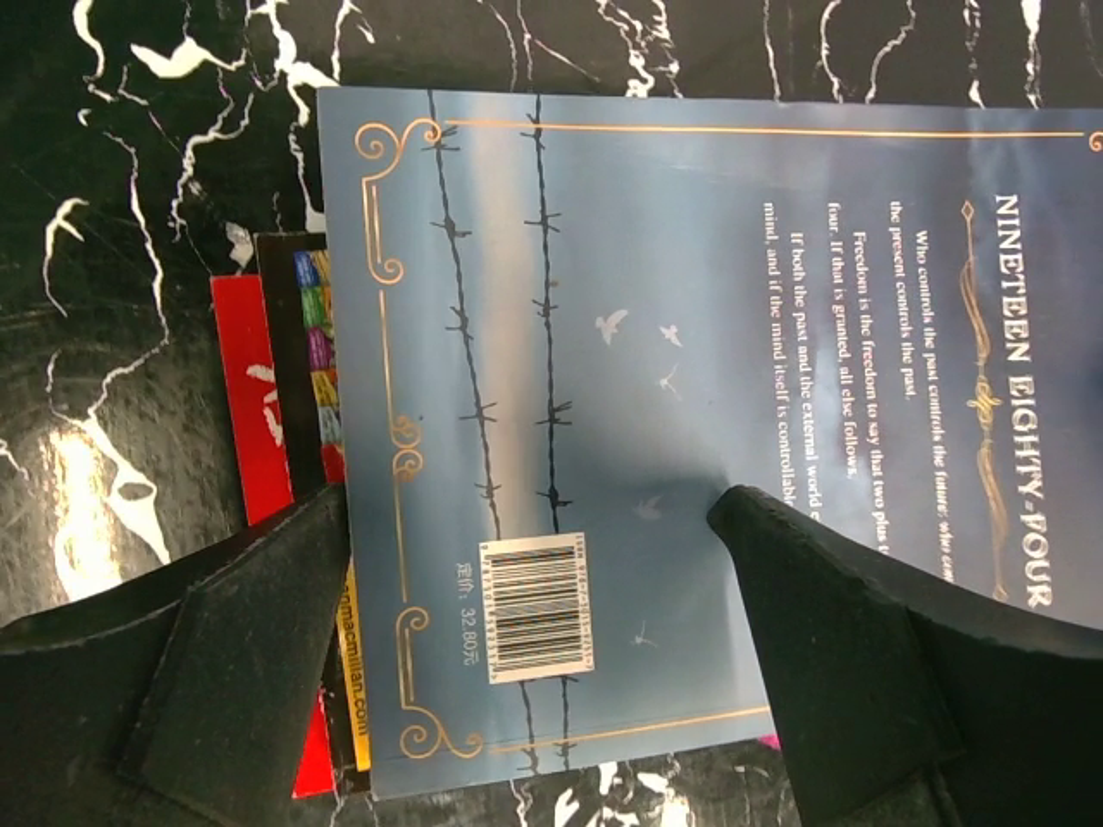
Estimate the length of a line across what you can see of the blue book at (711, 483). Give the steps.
Physical size ≈ 14.4 cm
Endpoints: (711, 102), (711, 743)
Apparent size = 743 − 102 = 641 px
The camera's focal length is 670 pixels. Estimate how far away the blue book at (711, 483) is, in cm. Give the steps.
Depth = focal length × physical size / apparent size = 670 × 14.4 / 641 = 15.1 cm
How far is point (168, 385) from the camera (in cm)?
16.7
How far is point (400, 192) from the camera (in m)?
0.135
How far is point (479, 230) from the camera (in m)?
0.138
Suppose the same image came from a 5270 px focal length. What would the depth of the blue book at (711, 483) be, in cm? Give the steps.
Depth = focal length × physical size / apparent size = 5270 × 14.4 / 641 = 118.4 cm
